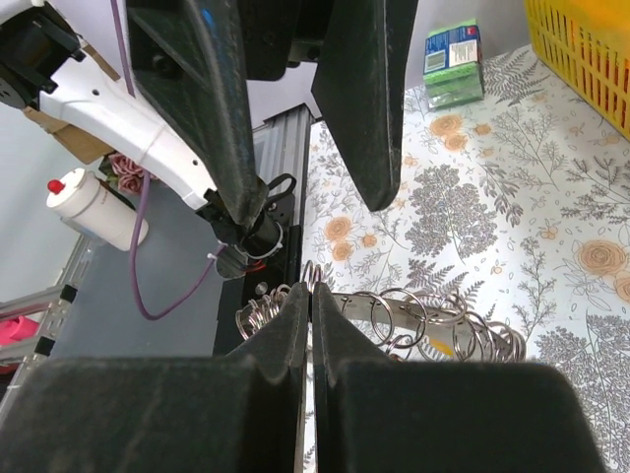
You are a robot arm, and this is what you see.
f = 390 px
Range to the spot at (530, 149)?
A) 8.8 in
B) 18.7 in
B
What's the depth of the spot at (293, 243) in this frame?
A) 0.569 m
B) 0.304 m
A
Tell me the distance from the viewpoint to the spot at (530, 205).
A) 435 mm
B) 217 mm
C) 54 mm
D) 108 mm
A
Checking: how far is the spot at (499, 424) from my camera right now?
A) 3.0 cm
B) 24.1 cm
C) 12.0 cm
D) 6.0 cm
A
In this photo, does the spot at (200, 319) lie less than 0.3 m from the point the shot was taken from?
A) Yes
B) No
B
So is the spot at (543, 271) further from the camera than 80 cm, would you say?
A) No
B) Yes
A
